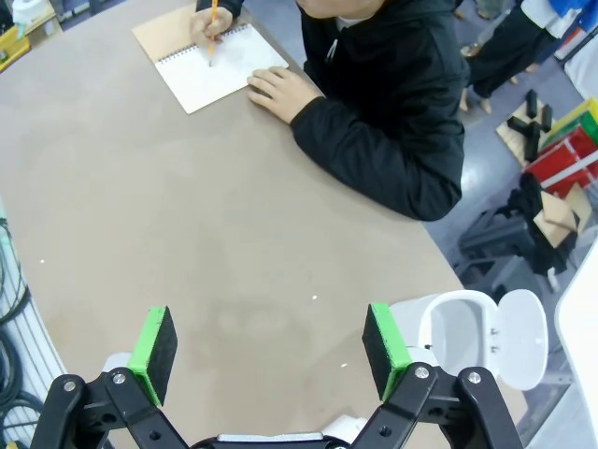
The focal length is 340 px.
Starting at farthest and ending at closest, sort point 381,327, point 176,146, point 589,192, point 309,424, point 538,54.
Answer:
1. point 589,192
2. point 538,54
3. point 176,146
4. point 309,424
5. point 381,327

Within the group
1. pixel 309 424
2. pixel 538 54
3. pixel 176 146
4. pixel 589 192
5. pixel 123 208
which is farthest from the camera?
pixel 589 192

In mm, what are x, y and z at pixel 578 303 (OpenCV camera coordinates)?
(639, 161, 575)

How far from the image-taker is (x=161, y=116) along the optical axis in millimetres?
515

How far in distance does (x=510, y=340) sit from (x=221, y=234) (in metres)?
0.412

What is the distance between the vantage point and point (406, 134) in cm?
51.7

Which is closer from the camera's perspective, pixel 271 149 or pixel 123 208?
pixel 123 208

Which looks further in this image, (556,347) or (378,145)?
(556,347)

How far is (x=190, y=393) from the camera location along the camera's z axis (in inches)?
16.36

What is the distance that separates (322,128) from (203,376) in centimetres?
40.1

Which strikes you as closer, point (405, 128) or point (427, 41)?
point (427, 41)

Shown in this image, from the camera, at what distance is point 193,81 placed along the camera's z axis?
1.778 ft

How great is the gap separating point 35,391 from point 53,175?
42.8 centimetres

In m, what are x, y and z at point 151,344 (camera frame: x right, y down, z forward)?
(-0.050, 0.038, 0.105)

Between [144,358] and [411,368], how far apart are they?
0.084m

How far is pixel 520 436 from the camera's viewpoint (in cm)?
135.9

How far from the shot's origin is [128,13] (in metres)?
0.568

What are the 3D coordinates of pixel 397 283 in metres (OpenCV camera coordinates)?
(0.152, 0.079, 0.508)

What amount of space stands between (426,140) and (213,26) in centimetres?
41.9

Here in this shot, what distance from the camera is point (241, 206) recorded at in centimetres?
49.8

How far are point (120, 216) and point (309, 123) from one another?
32.3cm

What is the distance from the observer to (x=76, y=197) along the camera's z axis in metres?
0.456

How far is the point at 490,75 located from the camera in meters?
1.527
